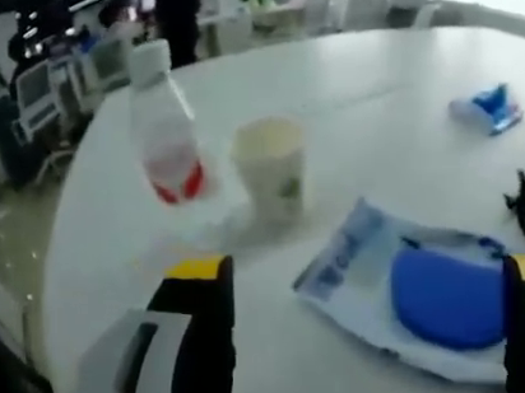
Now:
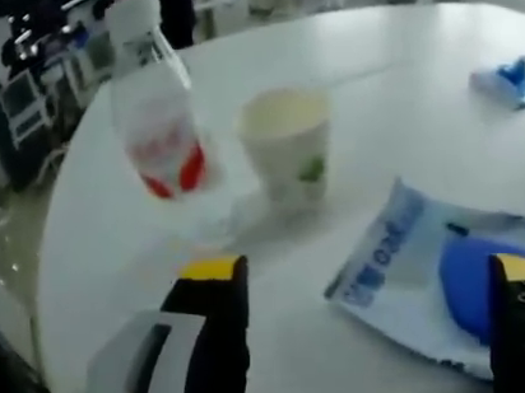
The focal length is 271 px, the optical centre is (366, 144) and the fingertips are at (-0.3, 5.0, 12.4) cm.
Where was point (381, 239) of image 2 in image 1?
[342, 247]
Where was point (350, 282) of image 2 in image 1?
[312, 280]
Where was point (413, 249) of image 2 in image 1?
[369, 257]
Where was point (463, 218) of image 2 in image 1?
[416, 233]
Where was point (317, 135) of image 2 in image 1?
[294, 160]
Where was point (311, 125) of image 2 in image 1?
[289, 151]
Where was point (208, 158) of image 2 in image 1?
[207, 173]
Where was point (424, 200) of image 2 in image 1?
[383, 217]
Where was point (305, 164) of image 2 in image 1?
[283, 184]
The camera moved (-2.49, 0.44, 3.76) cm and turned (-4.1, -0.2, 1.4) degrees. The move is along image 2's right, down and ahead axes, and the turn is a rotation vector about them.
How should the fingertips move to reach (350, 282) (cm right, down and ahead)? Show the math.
Match in image 1: (312, 280)
Lens distortion: too large to triangulate
Depth by eye ≈ 14.1 cm
Right of the camera ≈ -0.9 cm
Down from the camera ≈ 8.0 cm
Offset = (right, down, depth) - fingertips = (-0.9, 8.0, 14.1) - (-0.3, 5.0, 12.4) = (-0.6, 3.0, 1.7) cm
Between the fingers? no
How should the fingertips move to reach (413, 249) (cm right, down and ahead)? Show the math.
Match in image 1: (369, 257)
Lens distortion: small
Without the rotation = (369, 257) rotated by (4.1, 0.2, -1.4) degrees = (372, 235)
Shift in x = 372 - 413 = -41 px
Pixels from centre = 372 - 366 = 6 px
Depth = (focal length * move right - pixels from centre * move ahead) / shift = (271 * (-2.49) - 6 * 3.76) / (-41) = (-674.79 - 22.56) / (-41) = -697.35 / (-41) = 17.0 cm
Right of the camera ≈ 3.1 cm
Down from the camera ≈ 7.1 cm
Offset = (right, down, depth) - fingertips = (3.1, 7.1, 17.0) - (-0.3, 5.0, 12.4) = (3.4, 2.1, 4.6) cm
Between the fingers? no
